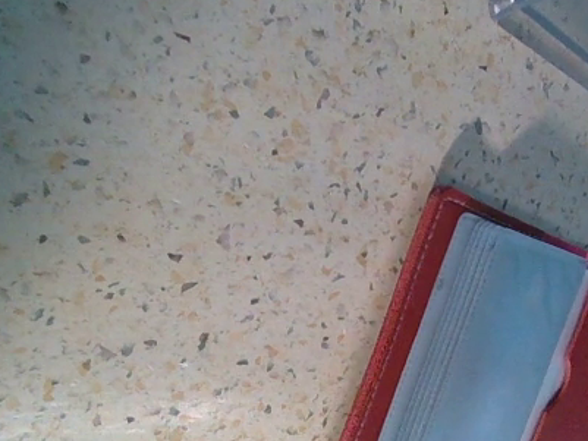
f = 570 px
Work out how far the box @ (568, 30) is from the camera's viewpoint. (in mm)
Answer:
174
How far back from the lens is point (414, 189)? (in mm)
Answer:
156
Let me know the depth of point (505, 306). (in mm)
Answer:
168
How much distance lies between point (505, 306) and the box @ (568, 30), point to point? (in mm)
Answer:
88
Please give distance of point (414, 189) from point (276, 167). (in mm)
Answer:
44
